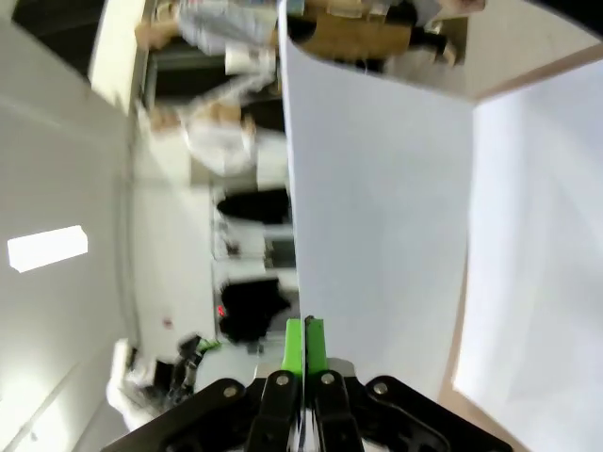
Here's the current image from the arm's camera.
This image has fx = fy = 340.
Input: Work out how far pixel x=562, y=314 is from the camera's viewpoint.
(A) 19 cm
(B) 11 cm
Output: (A)
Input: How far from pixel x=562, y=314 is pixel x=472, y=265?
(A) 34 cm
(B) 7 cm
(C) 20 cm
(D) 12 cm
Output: (D)
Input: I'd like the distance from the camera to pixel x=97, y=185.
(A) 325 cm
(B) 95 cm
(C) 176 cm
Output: (A)
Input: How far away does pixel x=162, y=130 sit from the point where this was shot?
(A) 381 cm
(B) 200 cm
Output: (B)
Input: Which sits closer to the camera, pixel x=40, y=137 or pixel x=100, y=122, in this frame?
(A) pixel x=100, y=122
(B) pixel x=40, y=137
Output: (B)
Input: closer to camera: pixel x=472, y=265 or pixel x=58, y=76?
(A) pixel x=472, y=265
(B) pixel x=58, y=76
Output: (A)
